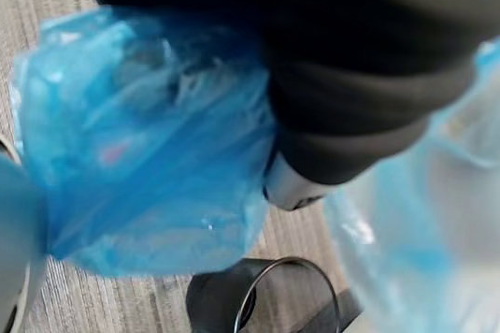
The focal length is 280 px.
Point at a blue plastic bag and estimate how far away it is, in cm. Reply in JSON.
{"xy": [144, 117], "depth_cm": 9.6}
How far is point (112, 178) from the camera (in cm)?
10.3
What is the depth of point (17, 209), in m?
0.112
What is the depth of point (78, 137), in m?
0.097
